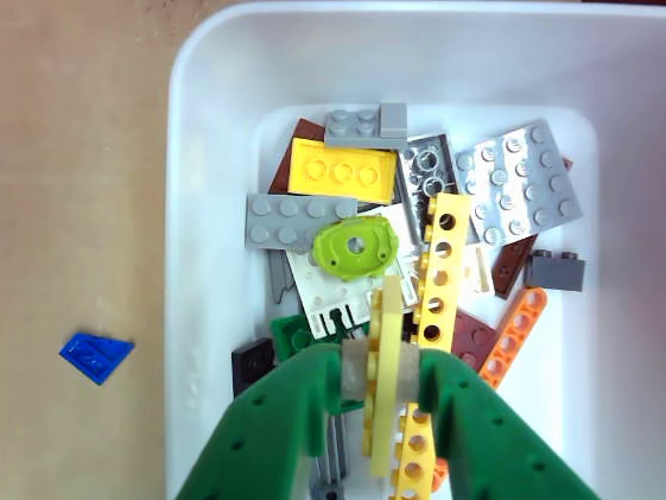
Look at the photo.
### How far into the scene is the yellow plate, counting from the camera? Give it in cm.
20.7

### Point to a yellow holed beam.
(x=441, y=284)

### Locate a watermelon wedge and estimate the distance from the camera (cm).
can't see any watermelon wedge

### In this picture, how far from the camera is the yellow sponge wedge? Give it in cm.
no yellow sponge wedge in this image

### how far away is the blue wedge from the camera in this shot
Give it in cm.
23.4

